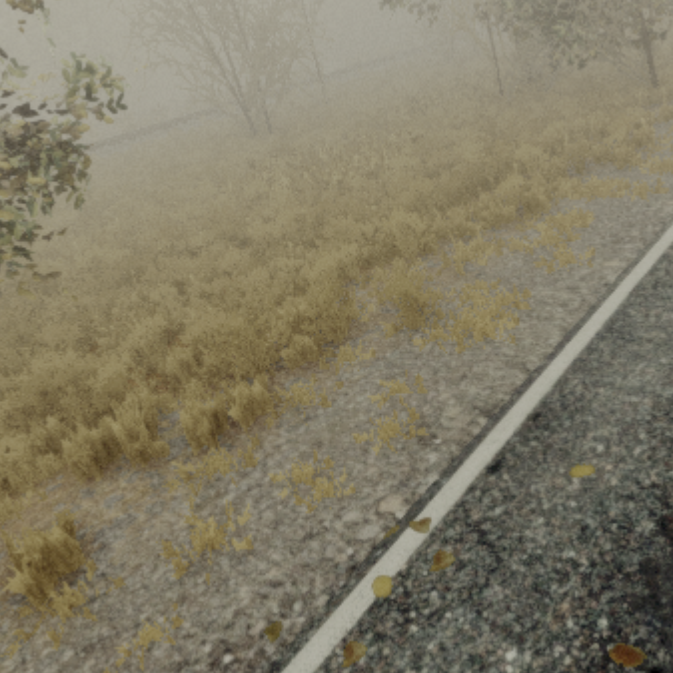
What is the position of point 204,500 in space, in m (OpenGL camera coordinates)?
(-0.96, -1.19, -5.11)

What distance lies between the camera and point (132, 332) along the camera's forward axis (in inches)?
315

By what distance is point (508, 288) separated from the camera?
694cm

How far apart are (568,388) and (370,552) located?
6.23 ft

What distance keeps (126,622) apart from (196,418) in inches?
70.4

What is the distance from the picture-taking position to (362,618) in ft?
11.6

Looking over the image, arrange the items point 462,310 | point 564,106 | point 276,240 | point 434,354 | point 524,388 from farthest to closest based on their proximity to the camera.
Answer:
point 564,106 > point 276,240 > point 462,310 > point 434,354 > point 524,388

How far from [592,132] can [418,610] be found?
1148 centimetres

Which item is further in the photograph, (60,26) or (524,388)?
(60,26)

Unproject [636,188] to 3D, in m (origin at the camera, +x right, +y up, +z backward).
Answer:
(4.26, 2.11, -8.49)

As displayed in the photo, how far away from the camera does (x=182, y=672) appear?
3.81 metres

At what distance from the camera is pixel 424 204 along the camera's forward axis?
1031 cm

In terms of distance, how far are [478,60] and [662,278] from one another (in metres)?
26.3

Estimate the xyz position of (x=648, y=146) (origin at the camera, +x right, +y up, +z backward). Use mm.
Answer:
(5481, 3339, -10411)

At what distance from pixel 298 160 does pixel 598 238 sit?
977 cm

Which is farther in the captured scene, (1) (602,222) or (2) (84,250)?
(2) (84,250)

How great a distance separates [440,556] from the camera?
3690 millimetres

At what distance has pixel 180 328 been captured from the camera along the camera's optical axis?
8671 mm

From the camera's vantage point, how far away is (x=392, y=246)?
8758 millimetres

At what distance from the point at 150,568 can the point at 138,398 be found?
2.17m

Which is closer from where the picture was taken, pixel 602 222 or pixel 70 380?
pixel 70 380

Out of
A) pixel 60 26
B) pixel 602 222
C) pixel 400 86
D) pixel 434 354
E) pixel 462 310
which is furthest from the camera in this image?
pixel 60 26
